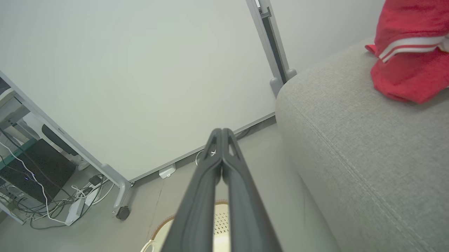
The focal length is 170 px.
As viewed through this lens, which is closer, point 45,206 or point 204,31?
point 204,31

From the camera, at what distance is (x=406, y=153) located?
0.177 m

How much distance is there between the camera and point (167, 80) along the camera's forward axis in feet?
2.314

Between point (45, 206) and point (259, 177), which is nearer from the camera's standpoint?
point (259, 177)

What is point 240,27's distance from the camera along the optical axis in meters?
0.633

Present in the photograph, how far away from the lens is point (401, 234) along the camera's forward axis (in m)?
0.149

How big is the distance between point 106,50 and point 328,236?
0.935 metres

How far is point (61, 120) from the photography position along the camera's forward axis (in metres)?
0.750

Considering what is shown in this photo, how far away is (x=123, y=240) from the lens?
74.8cm

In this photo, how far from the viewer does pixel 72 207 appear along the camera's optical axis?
1146mm

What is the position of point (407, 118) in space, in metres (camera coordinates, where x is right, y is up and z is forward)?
(0.225, 0.008, 0.198)

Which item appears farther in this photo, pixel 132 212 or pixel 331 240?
pixel 132 212

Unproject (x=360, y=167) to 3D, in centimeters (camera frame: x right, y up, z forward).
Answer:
(16.8, -5.3, 20.5)

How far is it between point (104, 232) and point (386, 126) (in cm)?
117.1

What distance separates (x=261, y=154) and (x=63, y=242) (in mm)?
1246

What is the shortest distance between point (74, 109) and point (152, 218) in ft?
1.948

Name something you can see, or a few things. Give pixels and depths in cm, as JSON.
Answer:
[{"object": "seat", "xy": [351, 123], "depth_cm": 24.5}, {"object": "clothing", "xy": [410, 52], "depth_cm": 18.6}]

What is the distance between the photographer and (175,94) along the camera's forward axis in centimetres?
73.8
